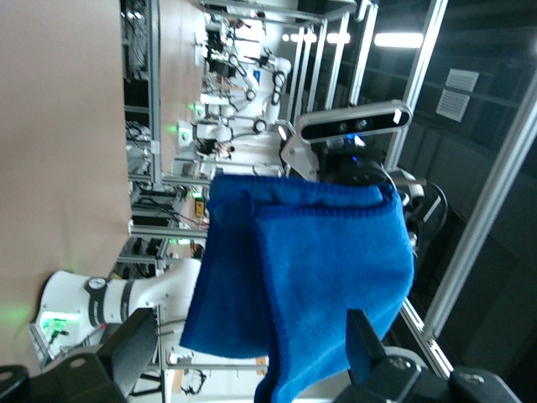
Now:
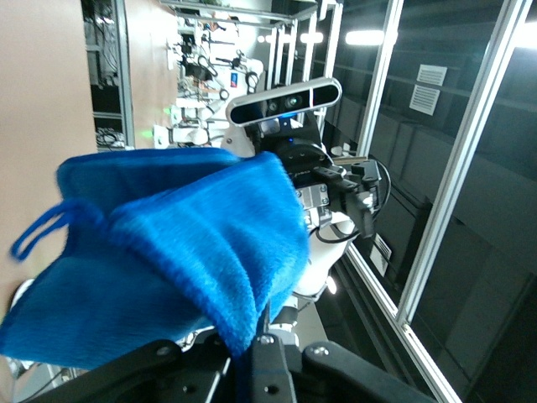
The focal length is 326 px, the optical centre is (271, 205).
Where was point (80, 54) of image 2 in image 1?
[115, 49]
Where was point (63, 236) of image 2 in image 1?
[91, 229]
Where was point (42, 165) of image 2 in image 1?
[75, 159]
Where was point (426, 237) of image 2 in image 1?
[460, 251]
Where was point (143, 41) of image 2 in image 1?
[174, 37]
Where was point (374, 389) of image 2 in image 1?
on the gripper
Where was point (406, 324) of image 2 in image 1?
[432, 339]
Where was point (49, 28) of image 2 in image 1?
[89, 23]
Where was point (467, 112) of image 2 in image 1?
[515, 124]
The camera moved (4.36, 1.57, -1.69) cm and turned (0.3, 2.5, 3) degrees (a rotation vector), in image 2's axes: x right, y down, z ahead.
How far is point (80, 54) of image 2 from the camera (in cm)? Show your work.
In image 1: (115, 49)
Lens distortion: small
Without the rotation = (115, 49) rotated by (-0.3, -2.5, -3) degrees = (89, 56)
Parallax in x = 89 - 80 = 9 px, too small to triangulate
Estimated depth ≈ 112.8 cm
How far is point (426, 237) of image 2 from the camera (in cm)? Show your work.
In image 1: (460, 251)
Lens distortion: small
Without the rotation = (460, 251) rotated by (-0.3, -2.5, -3) degrees = (444, 242)
Parallax in x = 444 - 426 = 18 px
Pixels from centre = 444 - 271 = 173 px
Depth = (focal length · move right - pixels from centre · move ahead) / parallax = (326 · 4.36 - 173 · (-1.69)) / 18 = (1421.36 - (-292.37)) / 18 = 1713.73 / 18 = 95.2 cm
